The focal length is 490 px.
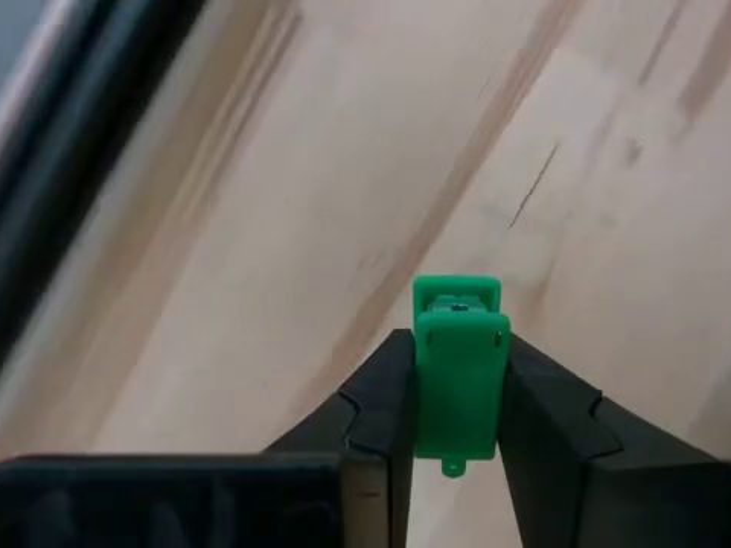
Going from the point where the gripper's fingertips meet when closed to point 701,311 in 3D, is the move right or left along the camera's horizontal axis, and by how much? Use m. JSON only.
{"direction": "right", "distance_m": 0.072}

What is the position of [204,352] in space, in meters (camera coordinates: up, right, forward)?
(-0.023, -0.047, 0.149)

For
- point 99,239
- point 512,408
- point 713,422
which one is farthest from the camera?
point 99,239

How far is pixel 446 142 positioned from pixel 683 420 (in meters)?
0.102

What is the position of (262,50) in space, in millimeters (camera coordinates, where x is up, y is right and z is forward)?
(64, -29, 144)

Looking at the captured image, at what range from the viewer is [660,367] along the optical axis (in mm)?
129

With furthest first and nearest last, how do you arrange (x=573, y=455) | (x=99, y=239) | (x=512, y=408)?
(x=99, y=239) > (x=512, y=408) > (x=573, y=455)

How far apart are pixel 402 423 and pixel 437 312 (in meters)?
0.023

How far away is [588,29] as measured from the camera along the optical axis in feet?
0.425

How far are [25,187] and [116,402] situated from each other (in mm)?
65

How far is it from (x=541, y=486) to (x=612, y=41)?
120 mm

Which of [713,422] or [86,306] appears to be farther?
[86,306]

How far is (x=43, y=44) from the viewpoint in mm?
136

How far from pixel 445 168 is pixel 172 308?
0.294 ft

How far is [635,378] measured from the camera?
13.0 centimetres

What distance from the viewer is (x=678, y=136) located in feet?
0.415

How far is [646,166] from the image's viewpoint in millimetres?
128

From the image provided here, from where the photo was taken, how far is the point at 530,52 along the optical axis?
0.132 metres

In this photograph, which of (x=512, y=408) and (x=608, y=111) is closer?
(x=512, y=408)

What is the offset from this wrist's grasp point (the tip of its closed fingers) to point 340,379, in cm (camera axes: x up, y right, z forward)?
(-1.0, -2.7, 3.5)

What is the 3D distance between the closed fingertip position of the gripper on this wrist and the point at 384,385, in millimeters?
35

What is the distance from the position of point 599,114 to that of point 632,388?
0.251 feet

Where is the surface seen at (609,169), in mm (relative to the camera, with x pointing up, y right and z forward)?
(29, 67, 130)

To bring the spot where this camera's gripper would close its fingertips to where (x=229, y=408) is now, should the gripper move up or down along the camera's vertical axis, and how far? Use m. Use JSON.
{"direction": "down", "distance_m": 0.020}

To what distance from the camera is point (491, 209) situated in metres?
0.135

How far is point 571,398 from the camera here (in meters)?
0.070
